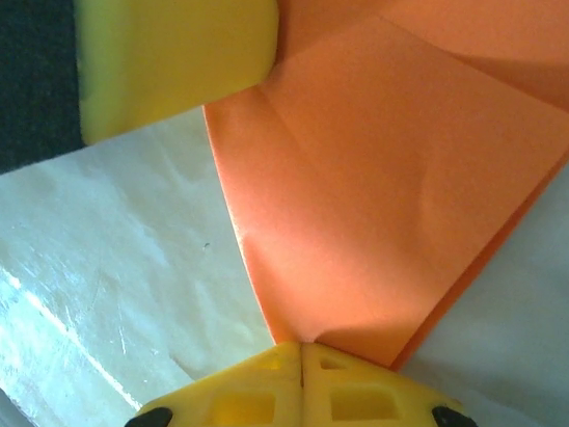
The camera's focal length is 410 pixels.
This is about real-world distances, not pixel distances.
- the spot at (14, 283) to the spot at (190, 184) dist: 9.4 centimeters
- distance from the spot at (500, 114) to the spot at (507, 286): 3.0 centimeters
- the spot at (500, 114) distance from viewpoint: 6.4 centimeters
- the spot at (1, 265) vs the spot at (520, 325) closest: the spot at (520, 325)
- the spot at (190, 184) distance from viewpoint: 9.9 centimeters
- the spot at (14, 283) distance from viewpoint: 14.8 centimeters
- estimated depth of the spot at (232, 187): 9.2 centimeters
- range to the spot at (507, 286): 7.0 centimeters
